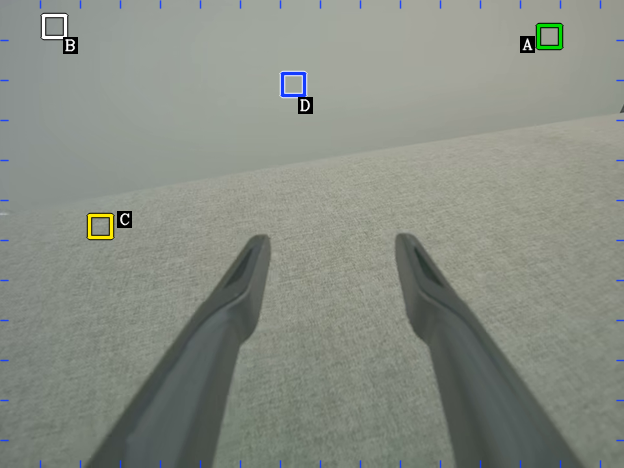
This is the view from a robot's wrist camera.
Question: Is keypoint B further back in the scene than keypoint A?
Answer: no

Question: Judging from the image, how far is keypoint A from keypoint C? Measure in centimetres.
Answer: 65.6 centimeters

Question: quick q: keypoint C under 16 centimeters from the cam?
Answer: no

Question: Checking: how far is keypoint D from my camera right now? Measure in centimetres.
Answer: 44.9 centimeters

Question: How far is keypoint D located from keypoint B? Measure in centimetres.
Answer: 29.7 centimeters

